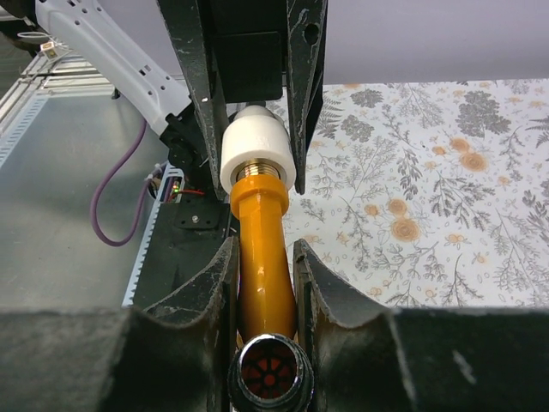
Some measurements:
The estimated depth of the spot at (328, 381) from the camera is 65 millimeters.
In this image, the depth of the spot at (427, 161) is roughly 550 millimeters.
The estimated depth of the spot at (39, 275) from the camera is 496 millimeters.
The estimated distance from the spot at (251, 253) to the spot at (328, 381) is 68 millimeters.
